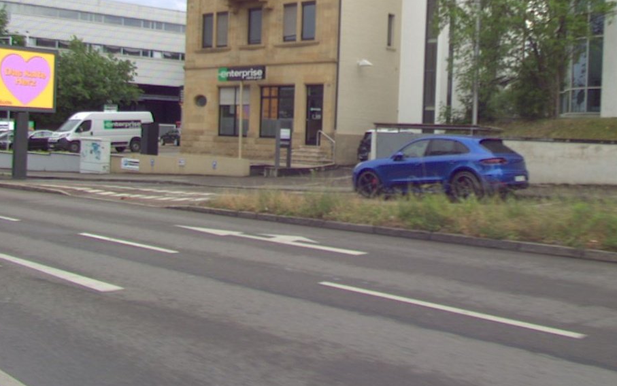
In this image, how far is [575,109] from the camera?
2290 cm

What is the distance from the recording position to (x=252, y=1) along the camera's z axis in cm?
3150

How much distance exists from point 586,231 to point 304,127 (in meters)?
21.8

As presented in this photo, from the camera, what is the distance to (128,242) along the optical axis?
1133 cm

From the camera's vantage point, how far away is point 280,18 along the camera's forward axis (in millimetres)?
31088

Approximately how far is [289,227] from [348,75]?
18.0 m

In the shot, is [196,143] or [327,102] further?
[196,143]

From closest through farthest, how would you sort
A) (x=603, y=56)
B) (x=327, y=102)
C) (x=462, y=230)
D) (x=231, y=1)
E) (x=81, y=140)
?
(x=462, y=230) < (x=603, y=56) < (x=327, y=102) < (x=231, y=1) < (x=81, y=140)

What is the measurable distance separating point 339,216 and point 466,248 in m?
3.12

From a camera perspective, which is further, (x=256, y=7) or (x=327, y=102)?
(x=256, y=7)

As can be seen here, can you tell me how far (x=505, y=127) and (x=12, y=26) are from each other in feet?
226

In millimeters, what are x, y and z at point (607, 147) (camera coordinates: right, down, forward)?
(8013, -1175, 17690)

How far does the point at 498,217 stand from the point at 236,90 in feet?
79.9

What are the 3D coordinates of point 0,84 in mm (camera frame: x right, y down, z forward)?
(-13977, -4828, 31427)

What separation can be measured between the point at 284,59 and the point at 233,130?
464 centimetres

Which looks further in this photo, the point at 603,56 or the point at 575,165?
the point at 603,56

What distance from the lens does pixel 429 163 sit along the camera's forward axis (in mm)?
15954

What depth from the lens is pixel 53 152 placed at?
41.2 meters

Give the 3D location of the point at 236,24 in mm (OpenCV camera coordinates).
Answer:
(-3494, -8043, 32945)

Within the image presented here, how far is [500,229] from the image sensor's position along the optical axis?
1004cm

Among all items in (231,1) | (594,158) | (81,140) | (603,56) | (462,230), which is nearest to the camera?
(462,230)

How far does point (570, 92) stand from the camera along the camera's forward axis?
912 inches

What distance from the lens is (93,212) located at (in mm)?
16697
